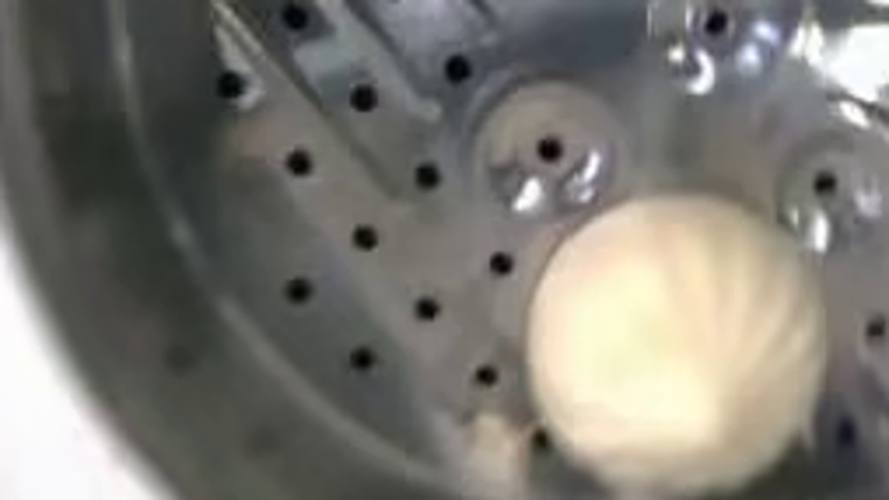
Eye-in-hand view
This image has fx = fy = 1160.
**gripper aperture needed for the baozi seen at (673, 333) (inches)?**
Looks like 2.8 in.

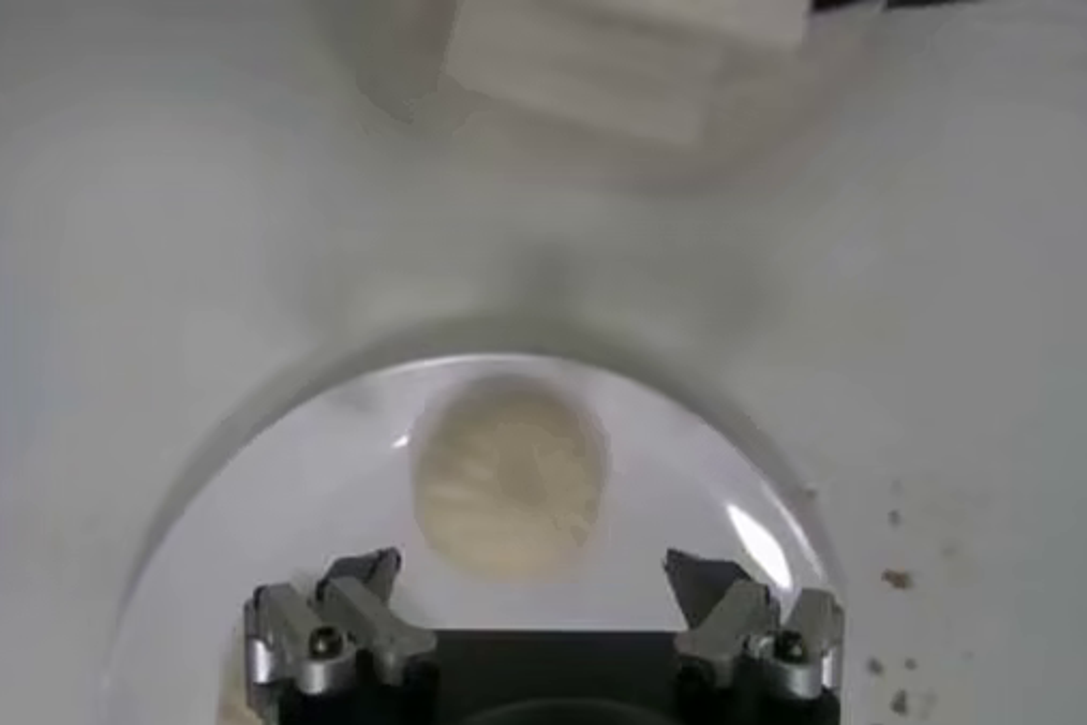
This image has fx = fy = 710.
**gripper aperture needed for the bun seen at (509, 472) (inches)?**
Looks like 3.3 in.

